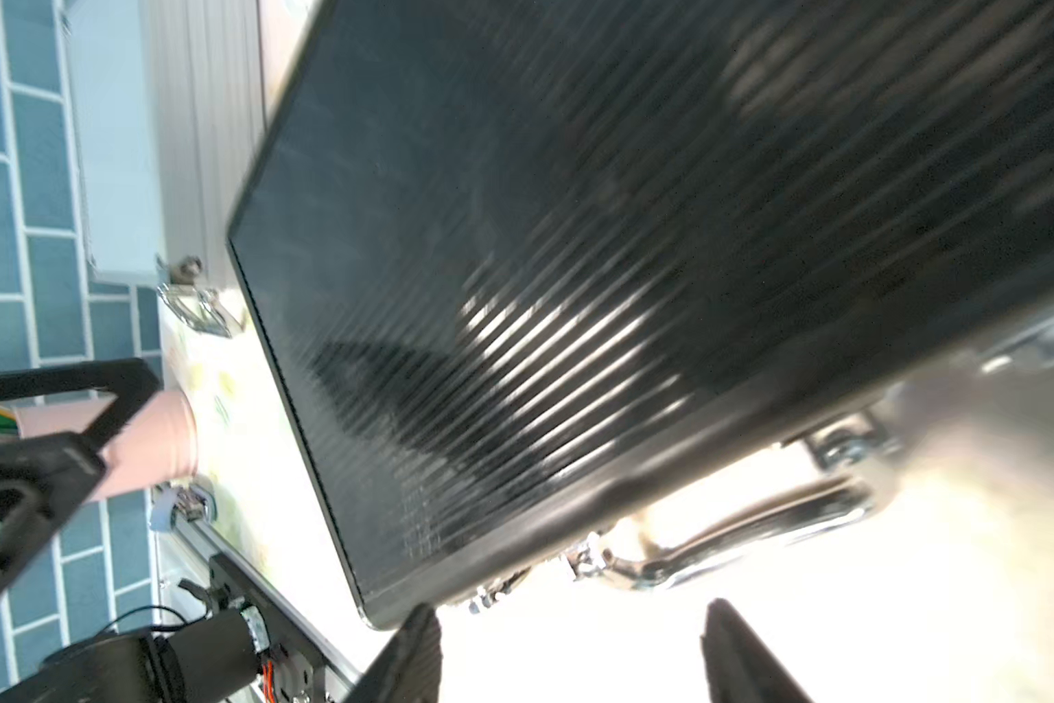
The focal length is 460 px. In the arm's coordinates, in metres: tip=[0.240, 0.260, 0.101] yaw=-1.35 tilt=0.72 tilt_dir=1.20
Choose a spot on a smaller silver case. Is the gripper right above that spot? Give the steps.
Smaller silver case: at (181, 109)
Spot straight below the gripper: (713, 481)
Offset right in the image ≈ -0.315 m
Offset up in the image ≈ 0.172 m
Image right, in the arm's axes = (cos(yaw), sin(yaw)) = (cos(-1.35), sin(-1.35)) = (0.219, -0.976)
Image up, in the arm's axes = (-sin(yaw), cos(yaw)) = (0.976, 0.219)
Move = offset right × image right + offset up × image up = -0.315 × (0.219, -0.976) + 0.172 × (0.976, 0.219) = (0.099, 0.345) m
Goal = tip + move = (0.240, 0.260) + (0.099, 0.345) = (0.339, 0.605) m
Distance to move = √(0.099² + 0.345²) = 0.359 m
Lined up (within 0.02 m)? 0.359 ≥ 0.02, so no
